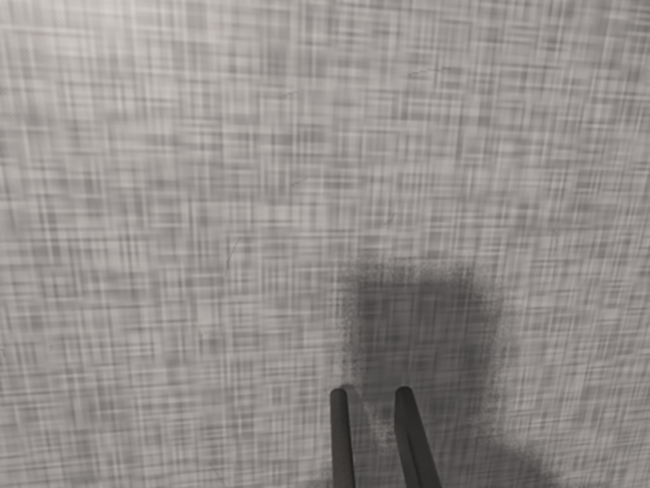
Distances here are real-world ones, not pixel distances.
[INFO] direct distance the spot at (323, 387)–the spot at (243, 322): 2.8 cm.
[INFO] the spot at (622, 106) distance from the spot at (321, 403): 10.7 cm.
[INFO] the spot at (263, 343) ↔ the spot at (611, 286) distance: 9.7 cm.
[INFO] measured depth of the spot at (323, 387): 10.6 cm.
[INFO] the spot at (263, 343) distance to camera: 10.1 cm.
